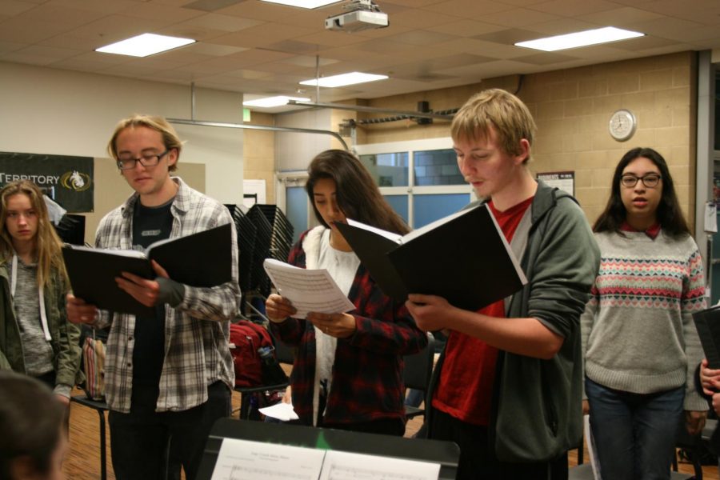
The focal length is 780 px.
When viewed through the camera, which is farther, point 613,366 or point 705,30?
point 705,30

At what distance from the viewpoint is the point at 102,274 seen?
1994mm

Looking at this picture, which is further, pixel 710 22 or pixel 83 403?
pixel 710 22

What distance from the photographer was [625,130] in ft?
26.4

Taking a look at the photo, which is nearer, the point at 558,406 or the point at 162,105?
the point at 558,406

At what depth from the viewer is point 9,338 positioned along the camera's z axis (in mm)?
3070

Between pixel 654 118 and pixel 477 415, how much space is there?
6.86 metres

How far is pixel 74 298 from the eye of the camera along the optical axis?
7.13ft

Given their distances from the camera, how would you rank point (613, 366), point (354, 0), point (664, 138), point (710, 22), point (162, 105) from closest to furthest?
point (613, 366), point (354, 0), point (710, 22), point (664, 138), point (162, 105)

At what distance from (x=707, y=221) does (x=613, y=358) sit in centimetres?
510

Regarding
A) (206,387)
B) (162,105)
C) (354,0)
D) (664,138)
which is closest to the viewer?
(206,387)

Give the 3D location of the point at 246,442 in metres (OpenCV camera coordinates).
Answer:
(-0.19, 0.35, 1.34)

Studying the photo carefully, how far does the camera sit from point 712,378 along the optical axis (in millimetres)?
2170

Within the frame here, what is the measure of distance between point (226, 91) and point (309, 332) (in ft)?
27.6

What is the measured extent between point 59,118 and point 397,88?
4.14m

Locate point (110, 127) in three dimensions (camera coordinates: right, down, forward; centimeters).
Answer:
(-290, -131, 913)

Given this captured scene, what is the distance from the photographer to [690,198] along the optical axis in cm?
762

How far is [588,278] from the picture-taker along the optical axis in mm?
1602

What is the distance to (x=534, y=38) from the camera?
7.15 metres

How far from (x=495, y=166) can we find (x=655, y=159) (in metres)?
1.36

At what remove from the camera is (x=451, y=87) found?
1002 cm

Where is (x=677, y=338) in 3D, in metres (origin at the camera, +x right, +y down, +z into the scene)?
(1.11, 0.34, 2.74)

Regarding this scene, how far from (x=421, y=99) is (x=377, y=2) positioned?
4650mm
